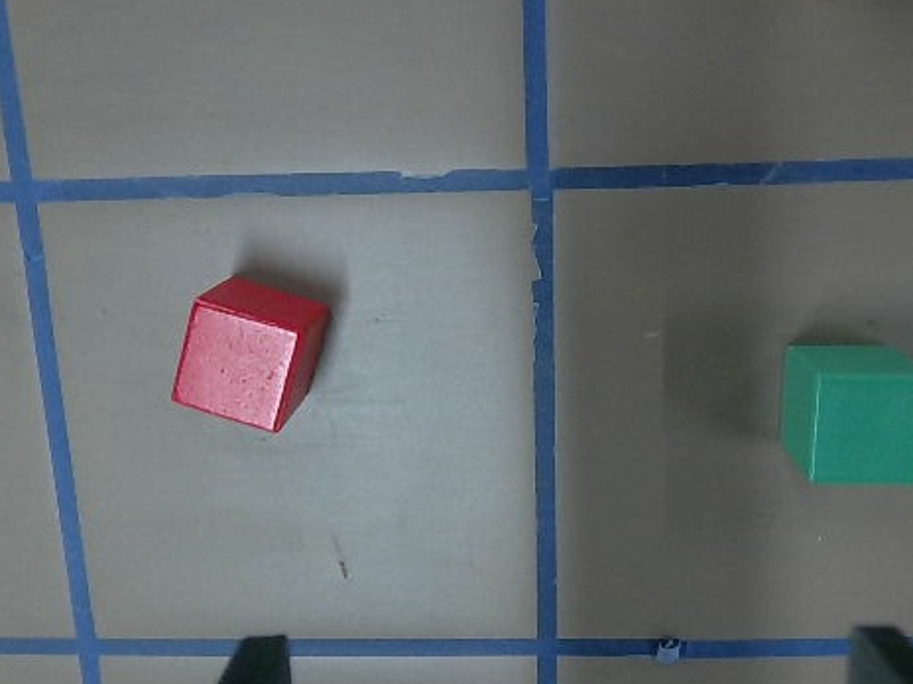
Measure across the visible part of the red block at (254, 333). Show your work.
Actual size ≈ 6.3 cm
Endpoints: (230, 419), (268, 287)
Apparent size = √((268 − 230)² + (419 − 287)²) = 137 px
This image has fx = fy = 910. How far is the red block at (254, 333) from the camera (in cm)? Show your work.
Depth = focal length × actual size / apparent size = 910 × 6.3 / 137 = 41.8 cm
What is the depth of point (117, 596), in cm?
47.1
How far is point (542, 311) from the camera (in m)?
0.43
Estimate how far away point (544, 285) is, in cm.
42.4
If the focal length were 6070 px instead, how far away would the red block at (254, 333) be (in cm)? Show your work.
Depth = focal length × actual size / apparent size = 6070 × 6.3 / 137 = 279.1 cm
